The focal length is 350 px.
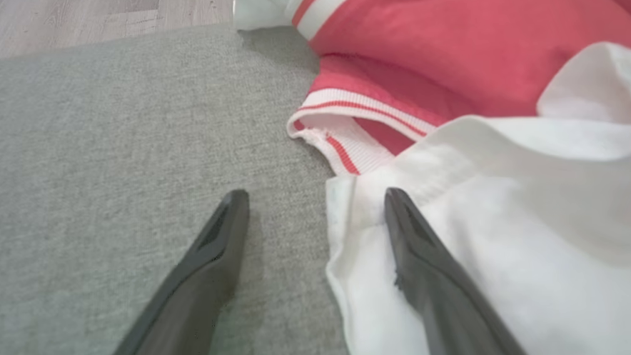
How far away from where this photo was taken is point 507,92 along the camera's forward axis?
10.4 centimetres

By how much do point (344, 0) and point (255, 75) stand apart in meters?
0.051

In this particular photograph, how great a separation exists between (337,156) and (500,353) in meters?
0.069

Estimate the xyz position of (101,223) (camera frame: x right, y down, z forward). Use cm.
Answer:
(-6.4, 1.4, 10.4)

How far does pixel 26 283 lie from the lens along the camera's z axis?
3.67 inches

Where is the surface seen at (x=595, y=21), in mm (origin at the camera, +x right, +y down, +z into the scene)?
(89, -50, 107)

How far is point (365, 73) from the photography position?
127 mm

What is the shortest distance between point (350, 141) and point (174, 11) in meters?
0.947

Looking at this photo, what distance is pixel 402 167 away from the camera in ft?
0.358

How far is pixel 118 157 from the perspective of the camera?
0.120 m

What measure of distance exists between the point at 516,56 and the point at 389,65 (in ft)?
0.132

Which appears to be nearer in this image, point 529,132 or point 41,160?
point 529,132

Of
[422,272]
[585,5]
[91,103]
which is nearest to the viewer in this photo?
[422,272]

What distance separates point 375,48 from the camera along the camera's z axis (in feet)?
0.396

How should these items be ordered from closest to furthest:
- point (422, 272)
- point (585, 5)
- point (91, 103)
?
point (422, 272), point (585, 5), point (91, 103)

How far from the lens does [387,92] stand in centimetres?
12.3

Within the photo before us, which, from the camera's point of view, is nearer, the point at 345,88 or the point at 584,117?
the point at 584,117

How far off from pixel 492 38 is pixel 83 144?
0.147 metres

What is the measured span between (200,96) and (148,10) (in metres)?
0.923

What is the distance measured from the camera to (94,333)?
0.279 ft

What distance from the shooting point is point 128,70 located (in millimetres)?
154

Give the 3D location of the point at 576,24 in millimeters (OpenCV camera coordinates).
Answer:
(82, -48, 106)

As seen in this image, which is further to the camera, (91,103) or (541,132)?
(91,103)
